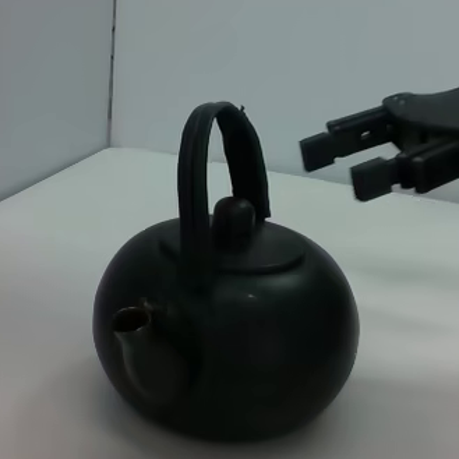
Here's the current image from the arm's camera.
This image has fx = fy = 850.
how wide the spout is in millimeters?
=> About 21 mm.
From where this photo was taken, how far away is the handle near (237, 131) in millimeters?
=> About 440 mm.
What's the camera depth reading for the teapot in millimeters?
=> About 373 mm.
